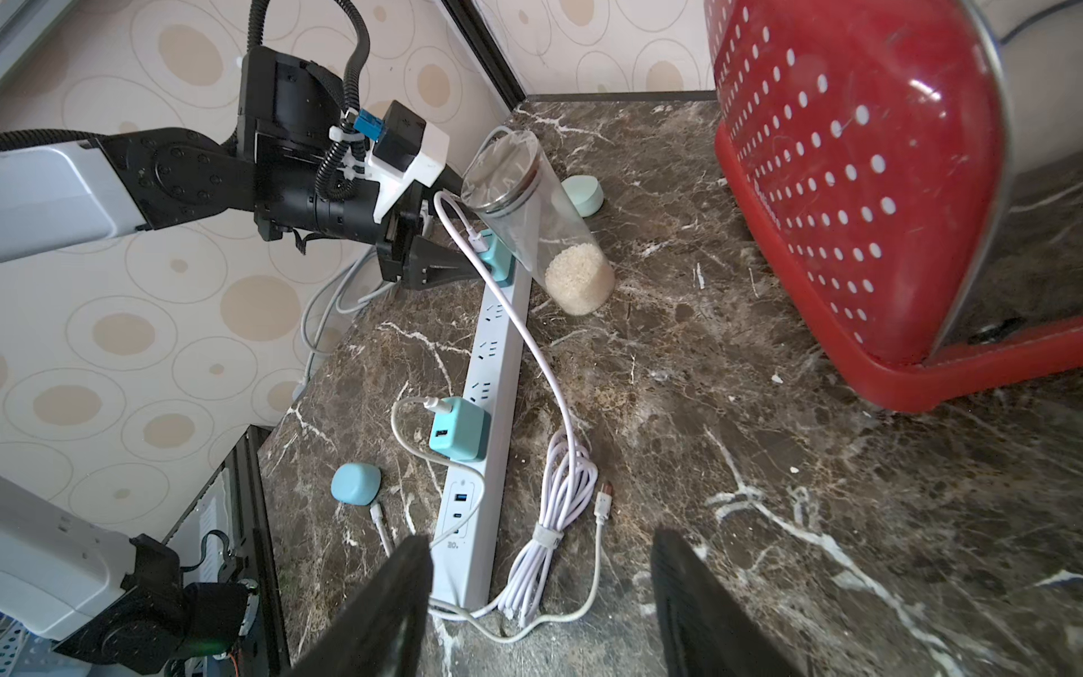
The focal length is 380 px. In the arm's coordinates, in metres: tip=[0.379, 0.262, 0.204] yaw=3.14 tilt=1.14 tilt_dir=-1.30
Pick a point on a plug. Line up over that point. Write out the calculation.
Plug: pixel (457, 438)
Going straight down, the gripper lands at: (701, 591)
Offset right in the picture ≈ -0.149 m
Offset up in the picture ≈ 0.095 m
Picture right, in the arm's axes = (cos(yaw), sin(yaw)) = (cos(3.14), sin(3.14)) = (-1.000, 0.002)
Picture up, in the arm's axes = (-sin(yaw), cos(yaw)) = (-0.002, -1.000)
Move = offset right · picture right + offset up · picture up = -0.149 · (-1.000, 0.002) + 0.095 · (-0.002, -1.000) = (0.149, -0.095) m
New position = tip + move = (0.379, 0.262) + (0.149, -0.095) = (0.528, 0.167) m
Distance to move = √(0.149² + (-0.095)²) = 0.177 m
Lined up before the move (within 0.02 m)? 0.177 ≥ 0.02, so no
